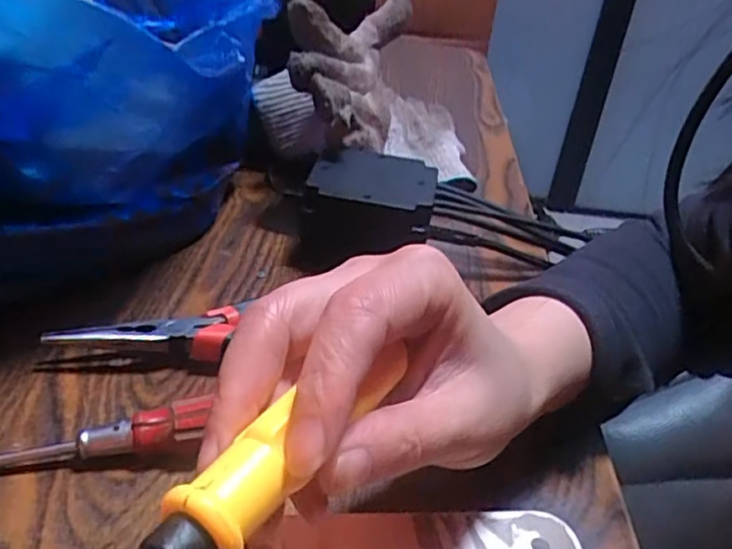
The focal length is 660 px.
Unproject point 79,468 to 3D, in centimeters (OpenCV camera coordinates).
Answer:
(-11.4, 7.7, 26.1)

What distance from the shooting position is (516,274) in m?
0.42

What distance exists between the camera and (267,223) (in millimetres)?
448

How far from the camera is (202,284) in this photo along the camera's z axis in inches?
14.74

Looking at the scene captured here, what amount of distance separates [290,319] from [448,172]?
333 millimetres

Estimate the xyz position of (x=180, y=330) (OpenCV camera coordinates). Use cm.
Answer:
(-8.9, 2.7, 31.5)

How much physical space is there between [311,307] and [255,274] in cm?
21.5

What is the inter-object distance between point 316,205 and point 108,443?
176 mm

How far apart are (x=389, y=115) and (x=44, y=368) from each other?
0.29 m

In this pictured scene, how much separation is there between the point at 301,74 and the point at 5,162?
17.6 cm

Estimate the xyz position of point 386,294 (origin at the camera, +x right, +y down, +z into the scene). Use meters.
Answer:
(0.005, 0.005, 0.169)

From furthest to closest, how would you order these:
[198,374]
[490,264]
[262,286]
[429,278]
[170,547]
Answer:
[490,264]
[262,286]
[198,374]
[429,278]
[170,547]

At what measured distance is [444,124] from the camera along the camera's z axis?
0.59 m

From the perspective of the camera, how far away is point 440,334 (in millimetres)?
189

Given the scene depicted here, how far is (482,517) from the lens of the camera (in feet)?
0.75

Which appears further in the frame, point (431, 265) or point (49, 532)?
point (49, 532)

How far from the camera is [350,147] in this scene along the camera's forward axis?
0.43 metres

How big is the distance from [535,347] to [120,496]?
17.0 cm

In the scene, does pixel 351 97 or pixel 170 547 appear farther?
pixel 351 97

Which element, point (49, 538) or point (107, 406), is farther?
point (107, 406)

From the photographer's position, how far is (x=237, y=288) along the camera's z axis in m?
0.38

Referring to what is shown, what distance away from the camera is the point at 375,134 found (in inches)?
17.98

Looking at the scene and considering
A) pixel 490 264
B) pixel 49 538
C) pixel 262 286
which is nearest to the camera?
pixel 49 538
